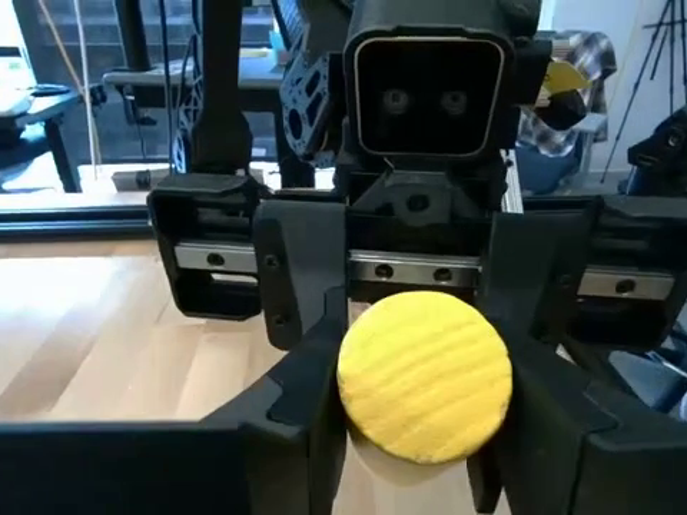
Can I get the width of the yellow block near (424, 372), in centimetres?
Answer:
Approx. 2.8 centimetres
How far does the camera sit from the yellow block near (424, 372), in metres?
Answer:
Approx. 0.075 metres
